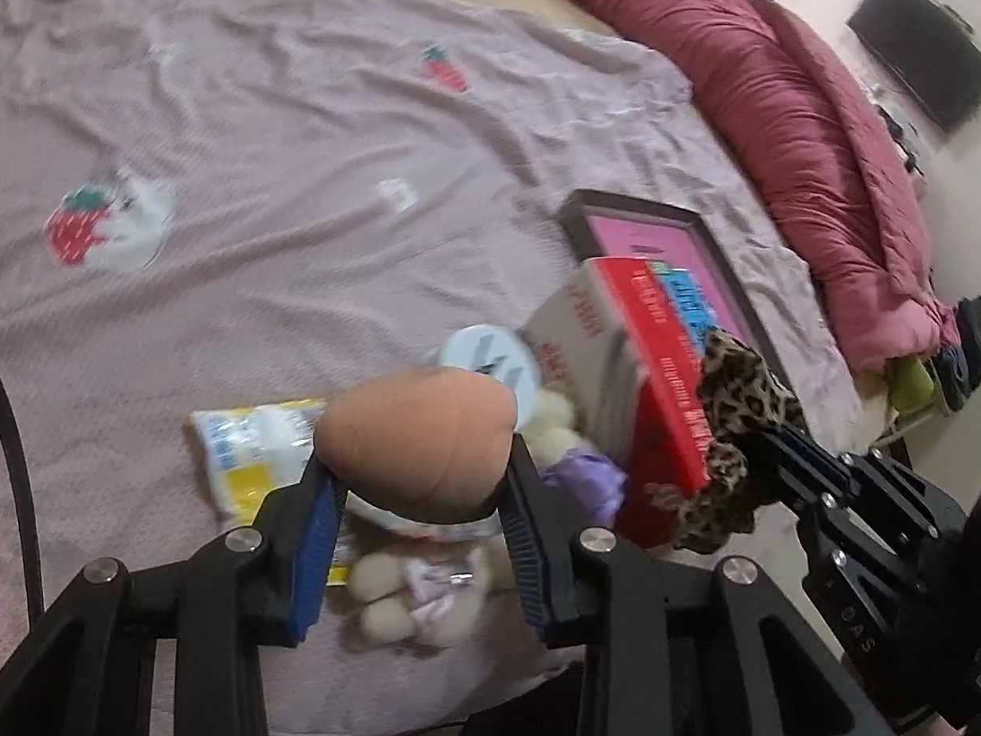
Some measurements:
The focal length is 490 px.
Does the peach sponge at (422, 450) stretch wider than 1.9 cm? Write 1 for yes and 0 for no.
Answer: 1
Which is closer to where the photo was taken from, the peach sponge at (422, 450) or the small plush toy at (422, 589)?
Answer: the peach sponge
